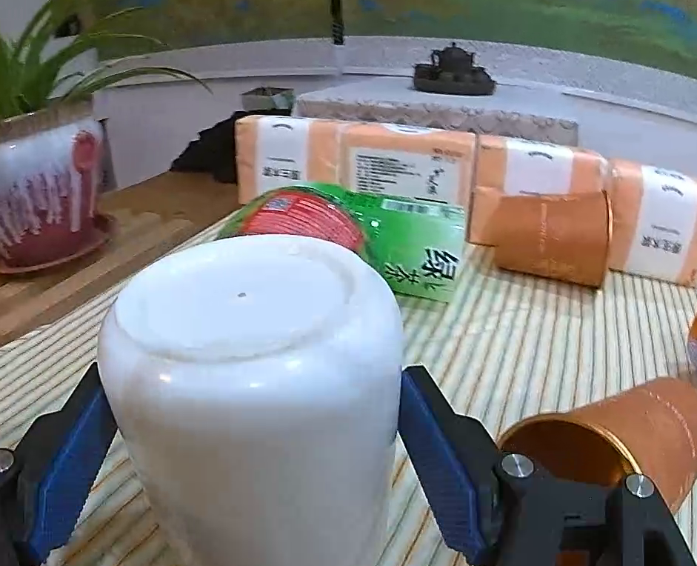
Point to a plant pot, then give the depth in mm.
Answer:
(31, 195), 309 mm

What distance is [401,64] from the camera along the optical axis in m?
1.64

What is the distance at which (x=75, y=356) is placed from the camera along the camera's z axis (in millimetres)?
236

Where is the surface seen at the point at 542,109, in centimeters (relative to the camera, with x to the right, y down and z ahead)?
(50.3, -41.2, 101.2)

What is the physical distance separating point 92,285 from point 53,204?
0.08 m

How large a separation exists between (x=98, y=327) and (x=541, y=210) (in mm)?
315

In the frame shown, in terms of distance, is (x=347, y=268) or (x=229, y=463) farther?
(x=347, y=268)

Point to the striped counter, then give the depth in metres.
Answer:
(512, 350), 0.261 metres

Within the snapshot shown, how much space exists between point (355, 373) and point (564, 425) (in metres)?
0.08

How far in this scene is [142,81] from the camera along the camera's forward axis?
2.11 m

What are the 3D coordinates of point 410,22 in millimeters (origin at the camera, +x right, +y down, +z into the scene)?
(281, -979, 1544)

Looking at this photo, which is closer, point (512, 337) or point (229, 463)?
point (229, 463)

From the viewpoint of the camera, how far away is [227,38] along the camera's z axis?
5.949 feet

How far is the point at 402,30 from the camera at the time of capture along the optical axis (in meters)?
1.57

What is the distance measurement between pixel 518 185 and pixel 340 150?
156 mm

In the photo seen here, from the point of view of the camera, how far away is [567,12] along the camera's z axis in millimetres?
1302

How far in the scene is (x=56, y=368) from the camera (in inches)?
8.81

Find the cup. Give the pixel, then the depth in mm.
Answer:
(254, 416), 77 mm

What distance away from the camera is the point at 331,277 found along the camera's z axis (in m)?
0.10

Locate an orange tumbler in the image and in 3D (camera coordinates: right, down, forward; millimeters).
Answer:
[617, 438], at (79, 44, 109)

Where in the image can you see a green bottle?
(372,246)

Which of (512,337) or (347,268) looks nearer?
(347,268)
